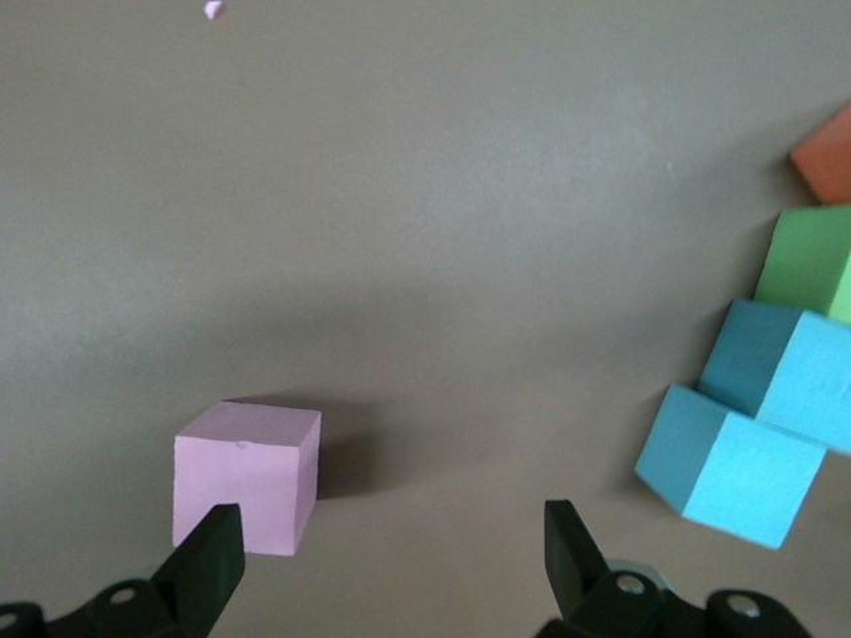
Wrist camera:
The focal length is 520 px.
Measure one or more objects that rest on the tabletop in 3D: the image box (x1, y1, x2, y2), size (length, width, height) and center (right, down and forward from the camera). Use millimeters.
1. blue foam cube: [636, 385, 826, 549], [65, 62, 56], [170, 81, 296] mm

